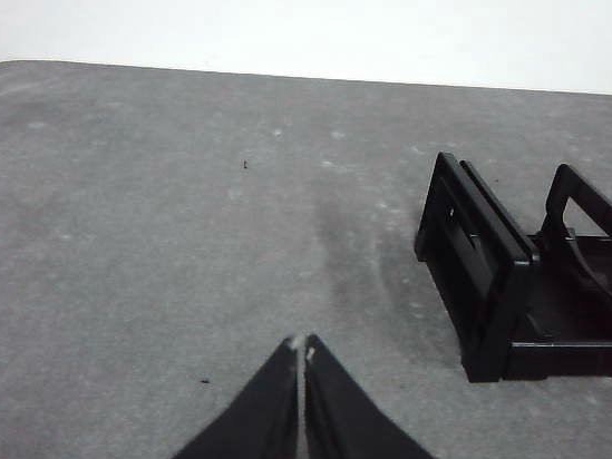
point column 271, row 105 / the grey table @ column 161, row 243 distance (mm) = 307
point column 404, row 146 vs the grey table @ column 161, row 243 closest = grey table @ column 161, row 243
estimated 3D distance, point column 492, row 442 to point column 47, row 121 (mm) = 495
range to point column 271, row 105 (mm) = 611
point column 377, row 68 camera depth (mm) = 711
further back: point column 395, row 358 or point column 324, row 197 = point column 324, row 197
